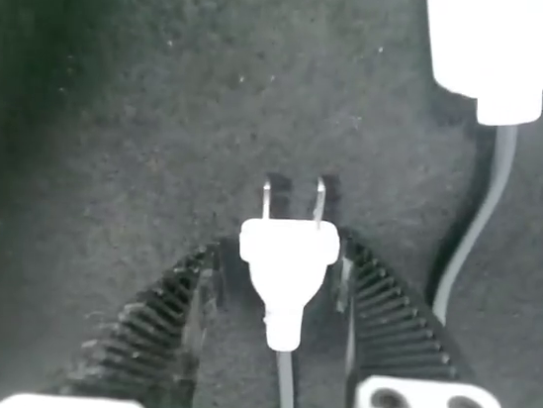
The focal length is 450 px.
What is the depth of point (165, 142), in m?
0.109
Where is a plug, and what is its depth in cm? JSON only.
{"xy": [288, 255], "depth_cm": 10.7}
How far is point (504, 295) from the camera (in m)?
0.125
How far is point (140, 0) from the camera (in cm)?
9.5
